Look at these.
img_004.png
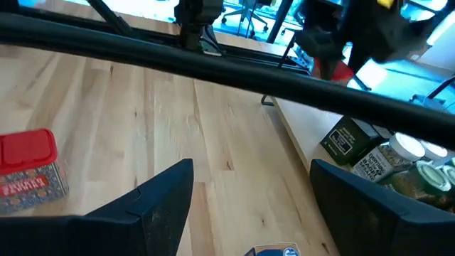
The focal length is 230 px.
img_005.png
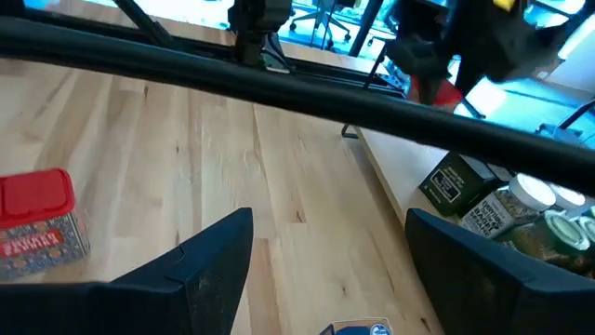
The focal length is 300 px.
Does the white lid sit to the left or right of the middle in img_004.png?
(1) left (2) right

(2) right

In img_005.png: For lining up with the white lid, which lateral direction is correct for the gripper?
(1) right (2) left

(1) right

